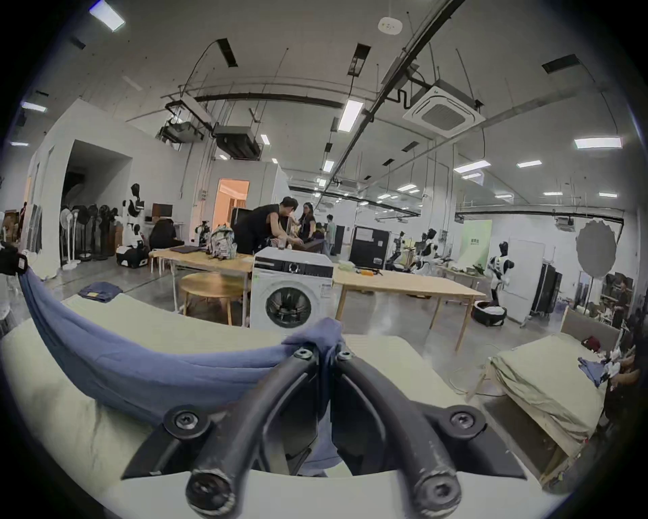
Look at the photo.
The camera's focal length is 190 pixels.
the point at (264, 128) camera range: 6.63 metres
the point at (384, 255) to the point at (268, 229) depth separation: 1.33 metres
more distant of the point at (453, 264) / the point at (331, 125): the point at (331, 125)
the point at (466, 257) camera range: 4.04 metres
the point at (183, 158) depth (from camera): 4.43 metres
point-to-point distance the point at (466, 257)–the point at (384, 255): 2.62 metres
